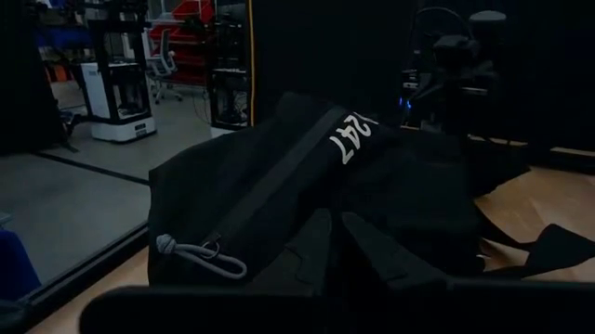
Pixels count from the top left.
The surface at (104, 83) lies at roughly 2.88m from the camera.
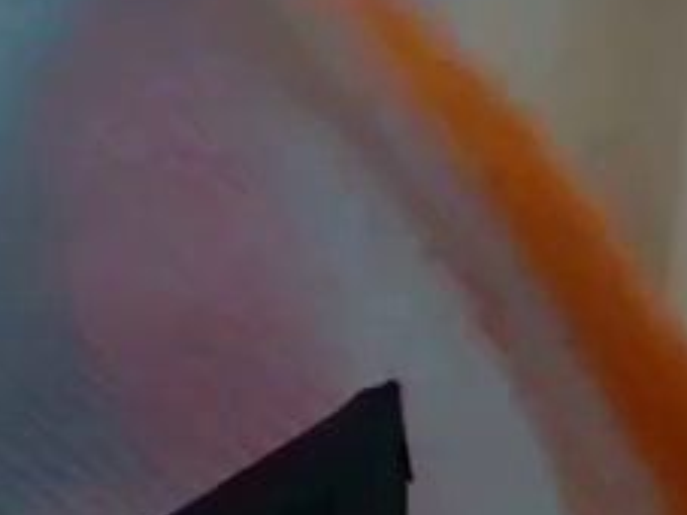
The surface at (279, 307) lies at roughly 0.26m from the camera.
